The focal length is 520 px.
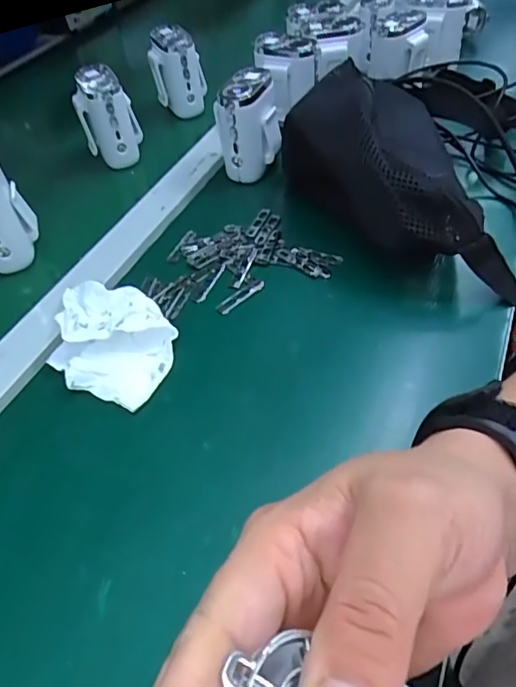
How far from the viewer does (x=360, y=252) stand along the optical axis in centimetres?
40.9

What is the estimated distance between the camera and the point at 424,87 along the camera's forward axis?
501mm

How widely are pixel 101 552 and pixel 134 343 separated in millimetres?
145

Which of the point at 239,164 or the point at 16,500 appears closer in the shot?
the point at 16,500

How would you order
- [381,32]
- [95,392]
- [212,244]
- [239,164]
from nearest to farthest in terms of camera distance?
[95,392] < [212,244] < [239,164] < [381,32]

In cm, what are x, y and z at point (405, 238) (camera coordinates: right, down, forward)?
(10.5, -7.4, 36.8)

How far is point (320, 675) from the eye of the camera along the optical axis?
114 mm

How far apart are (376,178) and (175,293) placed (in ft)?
0.57

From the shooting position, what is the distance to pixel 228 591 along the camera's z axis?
133mm

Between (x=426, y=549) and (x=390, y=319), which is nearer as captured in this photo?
(x=426, y=549)

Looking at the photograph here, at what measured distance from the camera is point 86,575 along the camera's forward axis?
27.2cm

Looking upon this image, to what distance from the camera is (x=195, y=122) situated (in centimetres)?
63.9

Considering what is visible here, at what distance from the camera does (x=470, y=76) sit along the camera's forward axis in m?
0.54

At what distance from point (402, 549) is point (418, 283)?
11.99 inches

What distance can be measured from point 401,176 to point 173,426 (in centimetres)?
23.3

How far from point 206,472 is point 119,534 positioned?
0.190 feet

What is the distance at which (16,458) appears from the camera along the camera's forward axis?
0.32 m

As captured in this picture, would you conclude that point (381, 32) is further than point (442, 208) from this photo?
Yes

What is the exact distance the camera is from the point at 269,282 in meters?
0.41

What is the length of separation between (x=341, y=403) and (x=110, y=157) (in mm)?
388

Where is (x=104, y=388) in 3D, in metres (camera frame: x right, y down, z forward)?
(-0.102, 0.030, 0.345)

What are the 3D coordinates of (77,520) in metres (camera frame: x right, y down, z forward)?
(-0.102, 0.100, 0.293)

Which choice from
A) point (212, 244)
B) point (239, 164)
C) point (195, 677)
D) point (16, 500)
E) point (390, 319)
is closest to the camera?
point (195, 677)
